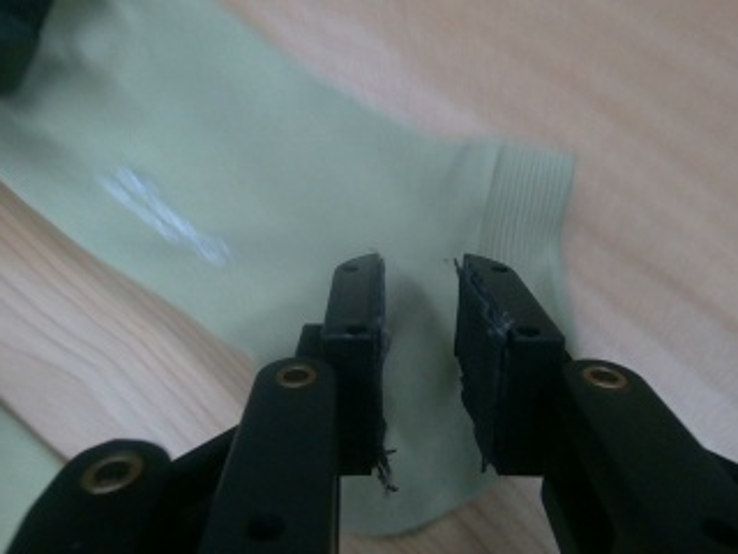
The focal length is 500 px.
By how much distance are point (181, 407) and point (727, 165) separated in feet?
0.513

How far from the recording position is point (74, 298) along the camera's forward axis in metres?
0.124

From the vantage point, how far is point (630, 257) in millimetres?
128

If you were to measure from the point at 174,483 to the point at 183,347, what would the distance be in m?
0.064

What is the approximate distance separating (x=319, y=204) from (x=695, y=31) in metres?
0.127

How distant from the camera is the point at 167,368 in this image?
0.390ft

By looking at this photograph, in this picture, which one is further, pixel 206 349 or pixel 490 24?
pixel 490 24

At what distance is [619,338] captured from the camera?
0.398 ft

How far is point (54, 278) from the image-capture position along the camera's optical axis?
12.6 cm

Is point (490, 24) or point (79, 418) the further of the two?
point (490, 24)

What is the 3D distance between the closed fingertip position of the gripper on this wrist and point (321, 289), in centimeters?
2.0

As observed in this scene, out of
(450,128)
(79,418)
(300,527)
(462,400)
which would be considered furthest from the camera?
(450,128)

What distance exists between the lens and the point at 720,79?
146mm

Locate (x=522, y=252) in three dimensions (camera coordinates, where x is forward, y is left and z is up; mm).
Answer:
(125, -38, 6)

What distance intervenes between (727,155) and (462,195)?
76mm

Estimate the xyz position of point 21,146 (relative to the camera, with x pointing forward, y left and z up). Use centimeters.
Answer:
(13.7, 9.6, 3.6)

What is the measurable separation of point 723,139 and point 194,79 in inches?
5.95

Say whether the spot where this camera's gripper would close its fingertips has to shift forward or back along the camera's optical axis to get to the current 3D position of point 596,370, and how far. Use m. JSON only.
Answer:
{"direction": "back", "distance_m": 0.040}

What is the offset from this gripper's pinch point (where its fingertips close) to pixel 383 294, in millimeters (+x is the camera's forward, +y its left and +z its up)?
(-17, 6, 3)

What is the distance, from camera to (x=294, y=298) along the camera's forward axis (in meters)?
0.120

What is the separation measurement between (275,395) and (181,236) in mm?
77

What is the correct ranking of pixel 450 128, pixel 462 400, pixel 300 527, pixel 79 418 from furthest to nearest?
pixel 450 128
pixel 79 418
pixel 462 400
pixel 300 527

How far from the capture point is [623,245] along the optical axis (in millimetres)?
129

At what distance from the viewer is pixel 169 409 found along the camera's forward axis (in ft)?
0.380

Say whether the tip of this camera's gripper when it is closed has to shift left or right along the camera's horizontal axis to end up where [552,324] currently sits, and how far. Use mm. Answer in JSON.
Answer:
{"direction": "right", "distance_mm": 19}

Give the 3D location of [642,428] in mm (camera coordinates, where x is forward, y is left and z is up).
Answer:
(60, -33, -18)

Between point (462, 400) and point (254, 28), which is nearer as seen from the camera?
point (462, 400)
